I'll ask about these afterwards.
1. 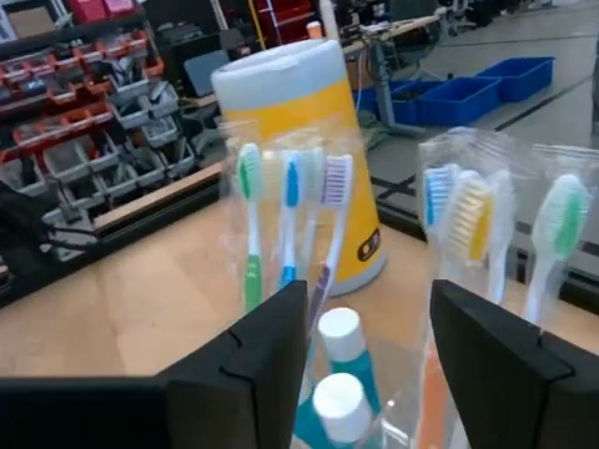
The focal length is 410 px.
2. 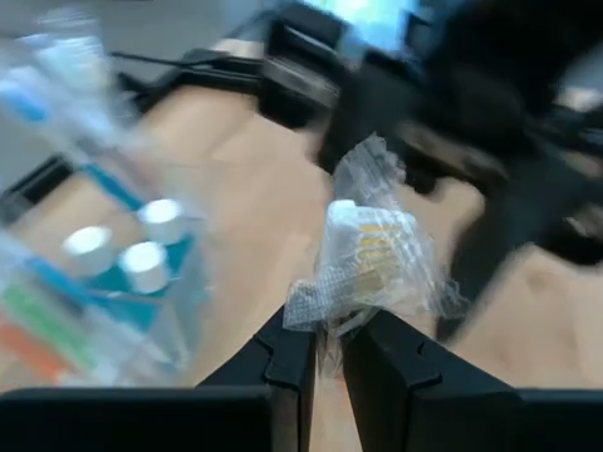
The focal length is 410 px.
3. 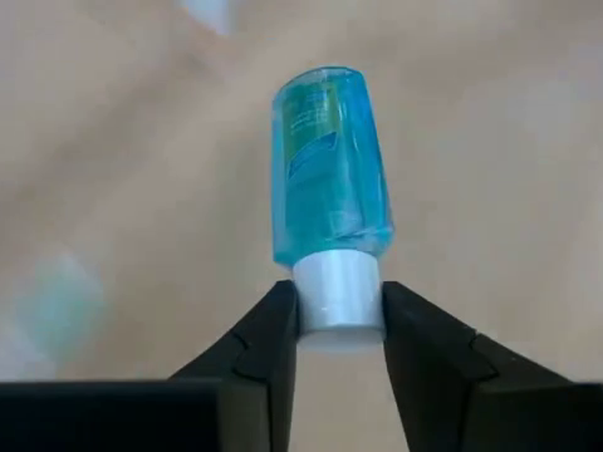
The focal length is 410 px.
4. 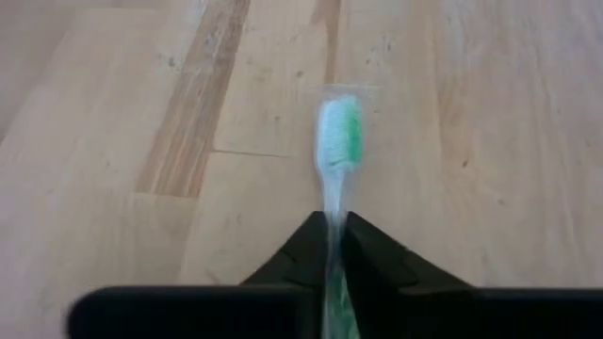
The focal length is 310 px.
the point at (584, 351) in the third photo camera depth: 23.5 cm
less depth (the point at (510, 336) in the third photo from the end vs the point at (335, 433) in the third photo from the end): The point at (335, 433) in the third photo from the end
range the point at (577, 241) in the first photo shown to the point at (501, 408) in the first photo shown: 9.6 cm
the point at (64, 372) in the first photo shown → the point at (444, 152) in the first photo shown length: 40.4 cm
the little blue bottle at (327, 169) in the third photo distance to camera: 10.5 cm
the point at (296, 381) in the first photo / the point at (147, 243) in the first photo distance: 54.8 cm
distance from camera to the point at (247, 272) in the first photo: 24.3 cm
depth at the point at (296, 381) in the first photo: 8.8 cm
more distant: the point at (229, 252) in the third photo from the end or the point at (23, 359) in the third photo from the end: The point at (229, 252) in the third photo from the end
